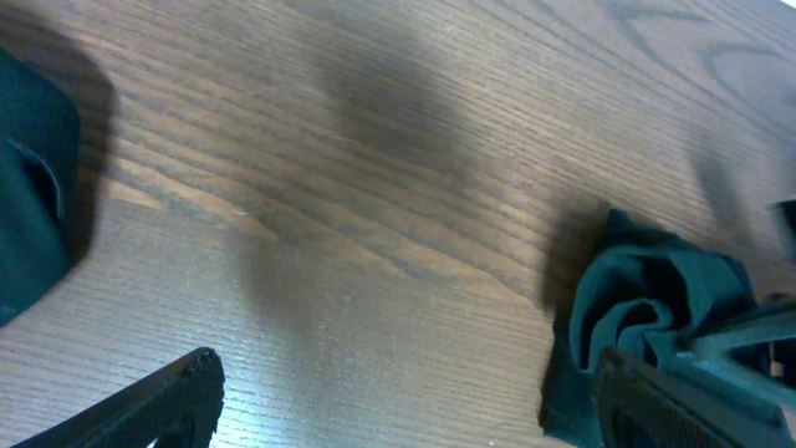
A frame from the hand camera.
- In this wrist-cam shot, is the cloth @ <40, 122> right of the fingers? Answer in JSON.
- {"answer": false}
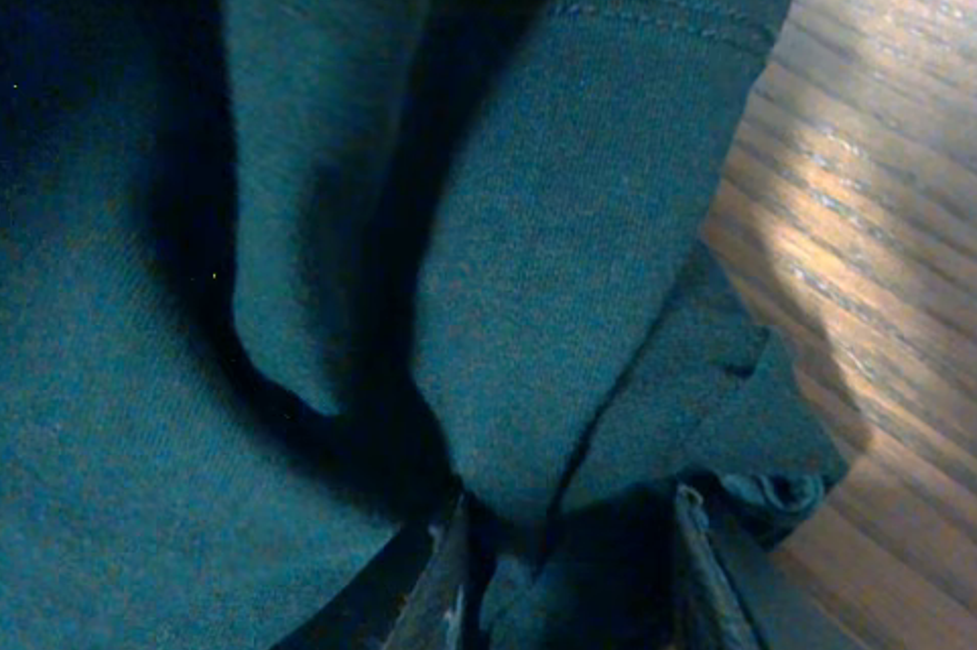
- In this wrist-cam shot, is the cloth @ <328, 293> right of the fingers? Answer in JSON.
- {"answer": false}
